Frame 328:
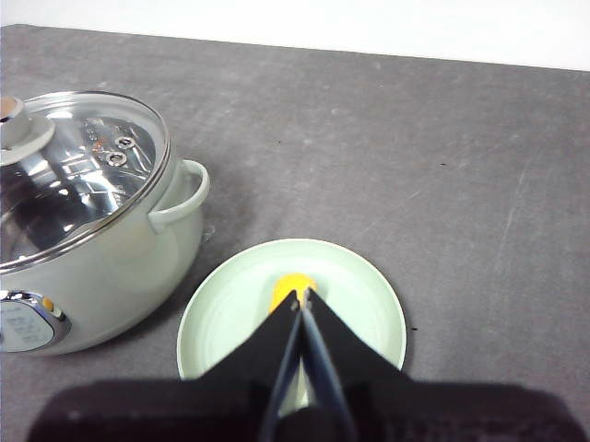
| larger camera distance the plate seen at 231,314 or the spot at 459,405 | The plate seen at 231,314 |
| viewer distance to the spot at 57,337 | 332mm |
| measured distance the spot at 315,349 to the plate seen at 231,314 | 318mm |
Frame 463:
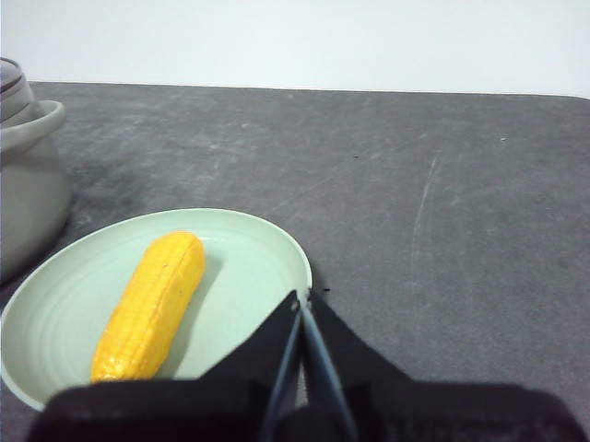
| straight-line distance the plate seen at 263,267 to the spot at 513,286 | 191mm |
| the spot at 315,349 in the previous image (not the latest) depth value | 98mm |
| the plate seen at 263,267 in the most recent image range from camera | 328mm |
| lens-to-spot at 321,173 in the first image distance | 546mm |
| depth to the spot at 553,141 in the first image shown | 555mm |
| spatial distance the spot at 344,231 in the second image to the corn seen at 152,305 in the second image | 188mm |
